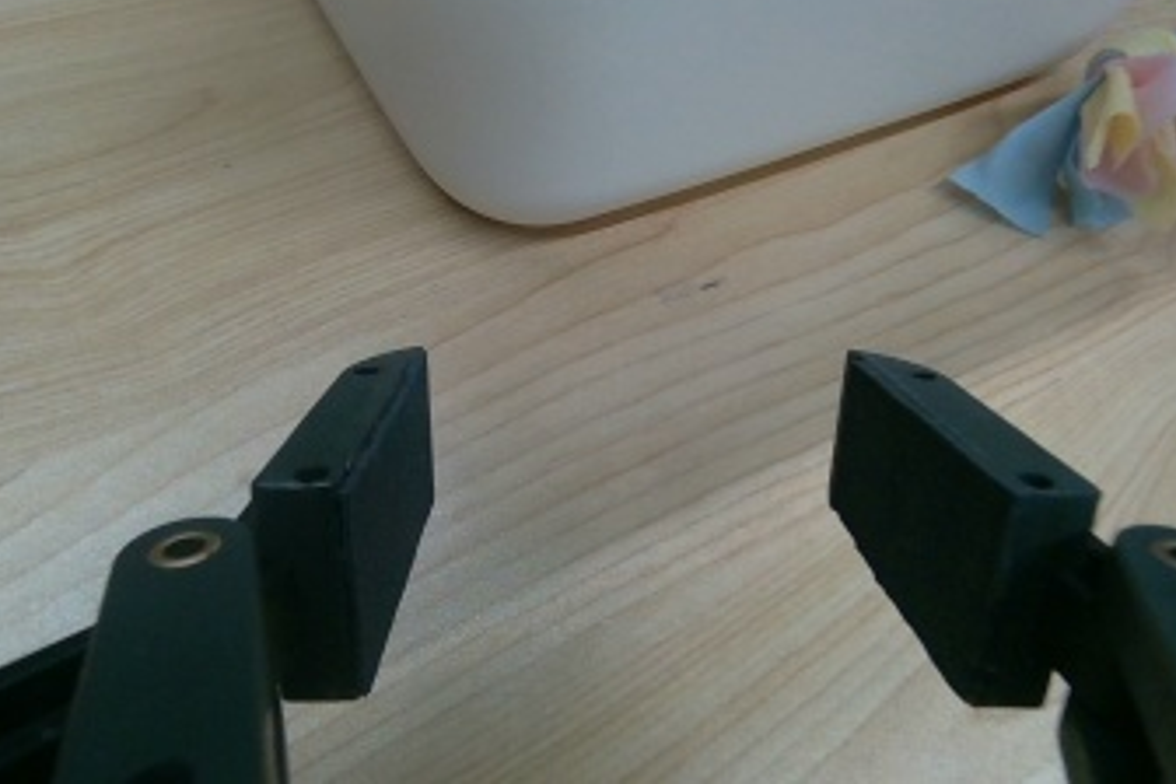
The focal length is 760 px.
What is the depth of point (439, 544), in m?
0.149
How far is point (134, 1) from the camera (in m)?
0.222
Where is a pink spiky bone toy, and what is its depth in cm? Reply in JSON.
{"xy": [1174, 99], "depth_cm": 18.7}
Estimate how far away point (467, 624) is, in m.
0.142
